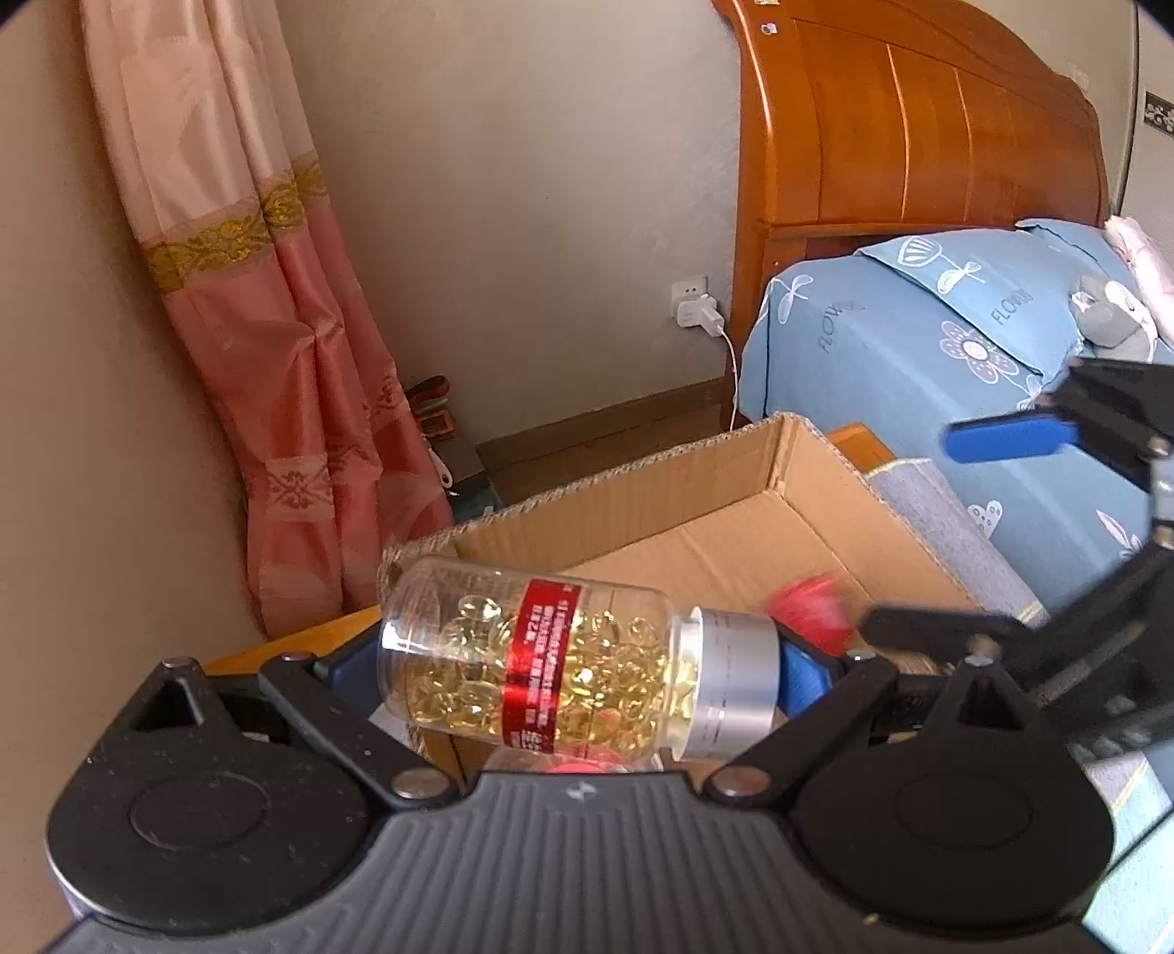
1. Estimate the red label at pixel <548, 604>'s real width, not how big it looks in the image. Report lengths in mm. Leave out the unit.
11
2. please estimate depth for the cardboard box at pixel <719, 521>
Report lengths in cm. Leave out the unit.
34.1
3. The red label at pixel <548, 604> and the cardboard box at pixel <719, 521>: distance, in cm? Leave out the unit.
24.3
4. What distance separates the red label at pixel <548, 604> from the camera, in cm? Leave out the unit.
11.8
